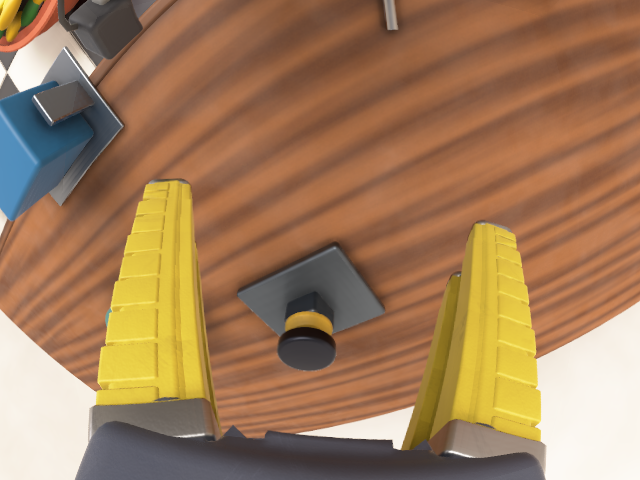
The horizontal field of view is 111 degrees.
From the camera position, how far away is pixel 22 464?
2.633ft

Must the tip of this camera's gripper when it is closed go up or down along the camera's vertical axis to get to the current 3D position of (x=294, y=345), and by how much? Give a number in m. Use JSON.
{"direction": "down", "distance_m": 0.088}

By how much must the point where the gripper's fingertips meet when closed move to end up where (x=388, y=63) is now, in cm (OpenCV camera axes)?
(4.4, -12.3, 5.8)

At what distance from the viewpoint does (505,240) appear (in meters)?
0.12

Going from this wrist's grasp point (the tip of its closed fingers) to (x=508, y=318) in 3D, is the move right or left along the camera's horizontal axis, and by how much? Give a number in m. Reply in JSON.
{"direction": "right", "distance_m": 0.051}

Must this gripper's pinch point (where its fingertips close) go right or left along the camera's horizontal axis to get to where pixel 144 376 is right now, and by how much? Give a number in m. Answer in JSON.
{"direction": "left", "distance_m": 0.040}

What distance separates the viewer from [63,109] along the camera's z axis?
18.4cm

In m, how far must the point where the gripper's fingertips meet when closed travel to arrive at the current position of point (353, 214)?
0.13

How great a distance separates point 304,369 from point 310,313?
0.05 metres

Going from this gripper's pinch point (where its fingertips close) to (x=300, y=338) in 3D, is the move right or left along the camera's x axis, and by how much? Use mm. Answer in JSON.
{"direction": "left", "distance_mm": 20}

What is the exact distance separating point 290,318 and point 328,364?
0.176 feet

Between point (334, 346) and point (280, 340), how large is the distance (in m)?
0.05

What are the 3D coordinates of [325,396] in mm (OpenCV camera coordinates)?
(8, 232, 451)

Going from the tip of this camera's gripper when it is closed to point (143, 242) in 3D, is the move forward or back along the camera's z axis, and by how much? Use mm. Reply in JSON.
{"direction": "back", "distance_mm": 55}

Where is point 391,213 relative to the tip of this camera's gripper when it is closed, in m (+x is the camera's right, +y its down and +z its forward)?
(0.056, -0.022, 0.127)

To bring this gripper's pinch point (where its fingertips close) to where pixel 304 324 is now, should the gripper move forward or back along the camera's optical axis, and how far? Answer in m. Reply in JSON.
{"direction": "forward", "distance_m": 0.139}

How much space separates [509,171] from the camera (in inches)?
9.58

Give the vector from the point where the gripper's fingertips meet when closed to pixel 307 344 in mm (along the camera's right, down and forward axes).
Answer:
(-15, 87, 116)

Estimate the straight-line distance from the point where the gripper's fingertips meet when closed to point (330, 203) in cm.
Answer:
12.8

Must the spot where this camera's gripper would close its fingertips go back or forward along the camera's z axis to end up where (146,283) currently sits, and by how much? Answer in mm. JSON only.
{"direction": "back", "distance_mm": 69}
